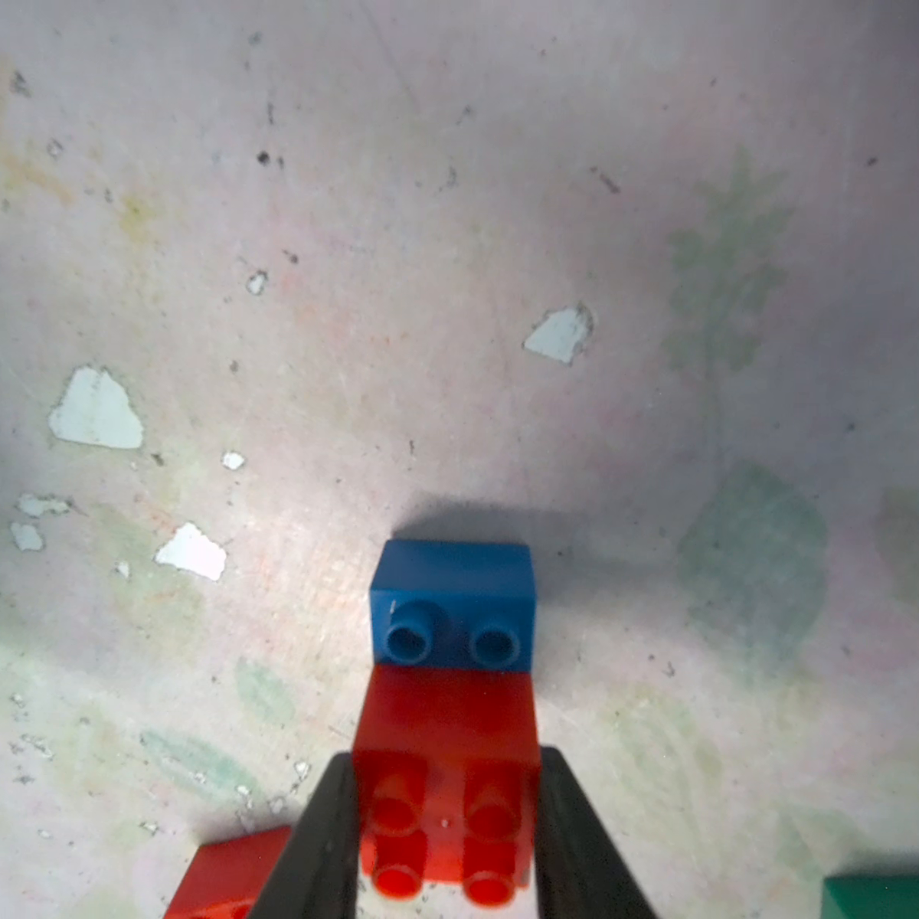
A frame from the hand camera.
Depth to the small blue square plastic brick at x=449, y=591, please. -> 97 millimeters.
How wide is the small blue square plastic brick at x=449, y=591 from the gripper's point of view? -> 31 millimeters.
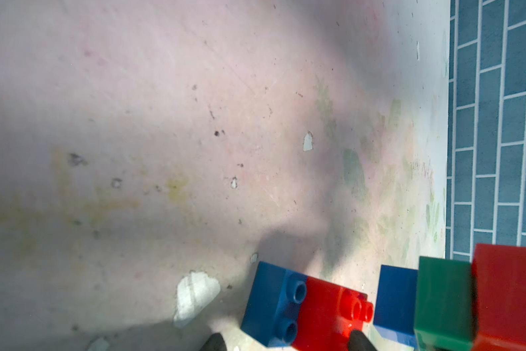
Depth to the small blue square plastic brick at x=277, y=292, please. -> 90 millimeters.
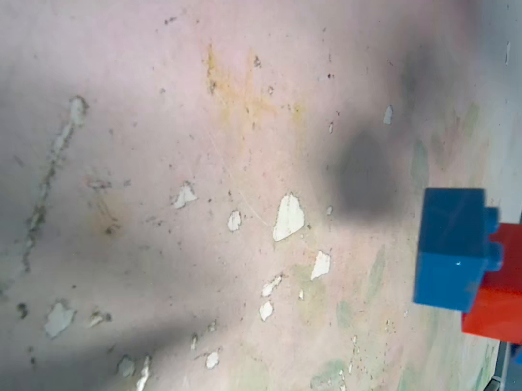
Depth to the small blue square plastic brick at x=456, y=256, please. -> 113 millimeters.
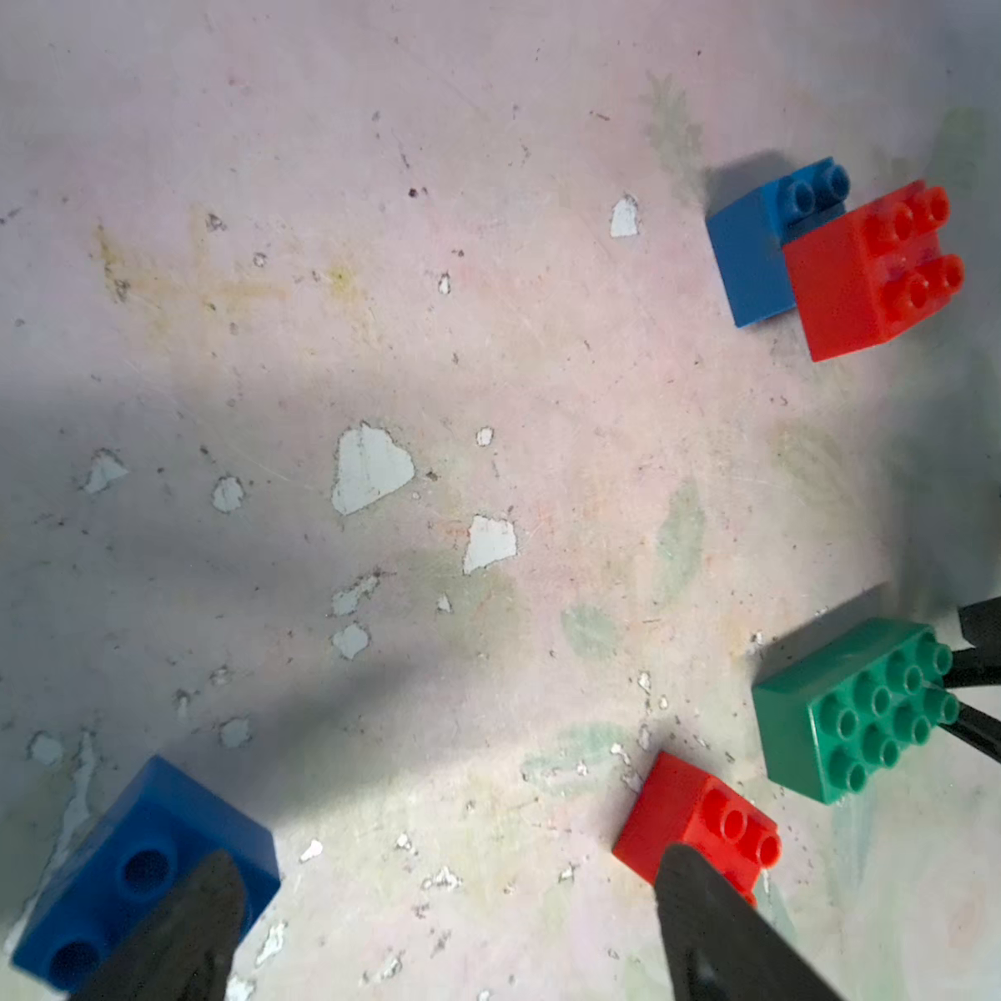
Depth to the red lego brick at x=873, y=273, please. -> 138 millimeters.
